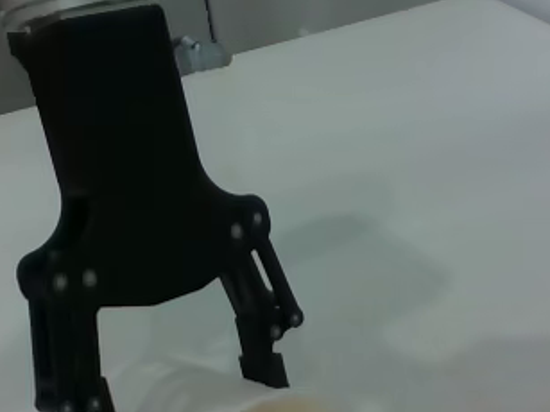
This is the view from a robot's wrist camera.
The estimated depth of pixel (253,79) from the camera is 29.9in.
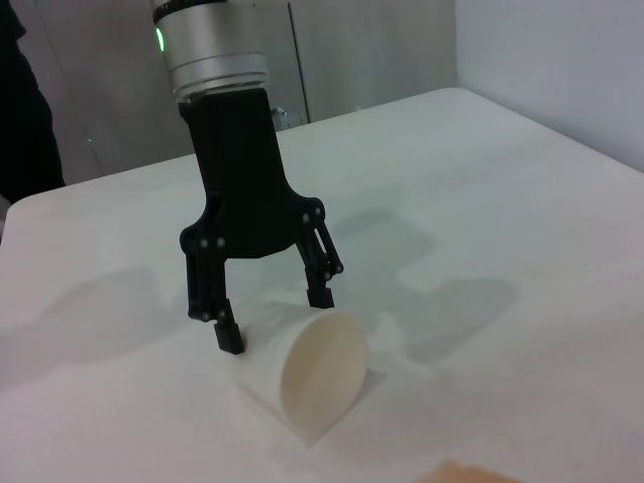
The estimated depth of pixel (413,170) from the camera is 25.4in.
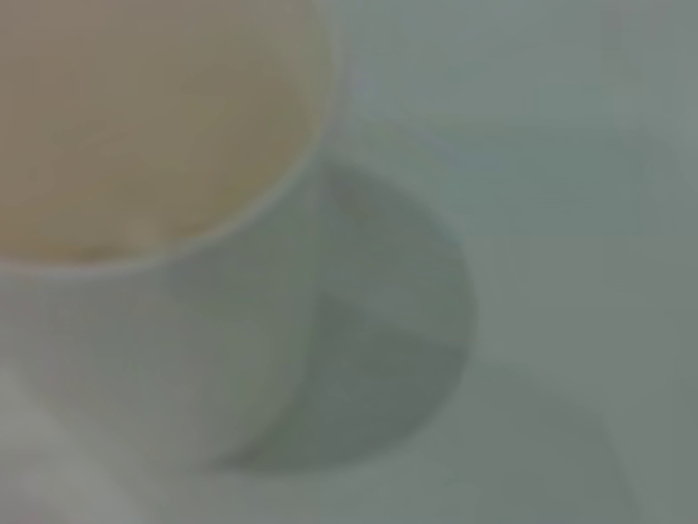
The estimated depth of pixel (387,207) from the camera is 11.5in.
